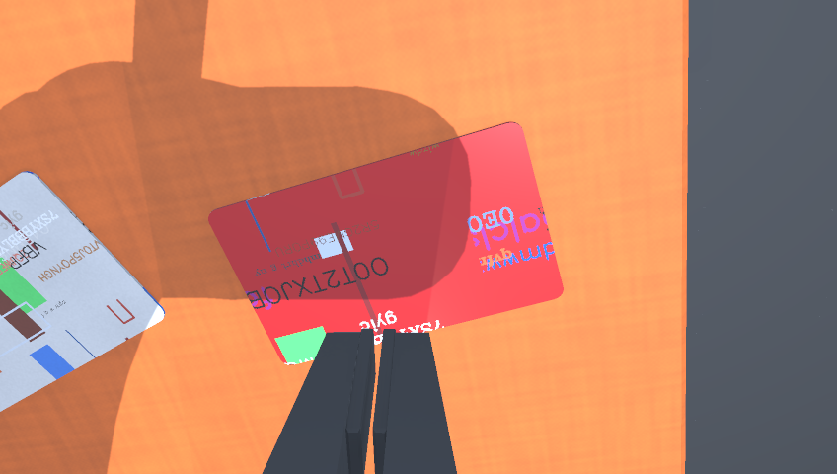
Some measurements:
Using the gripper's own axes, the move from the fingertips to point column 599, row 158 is 5.3 cm to the right, 1.9 cm up and 5.5 cm forward.
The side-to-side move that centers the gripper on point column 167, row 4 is 5.1 cm to the left.
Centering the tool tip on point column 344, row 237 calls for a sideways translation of 1.3 cm to the left.
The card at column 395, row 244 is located 5.4 cm from the end effector's fingertips.
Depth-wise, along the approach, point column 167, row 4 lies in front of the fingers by 5.4 cm.
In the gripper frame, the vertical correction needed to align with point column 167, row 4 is 5.6 cm up.
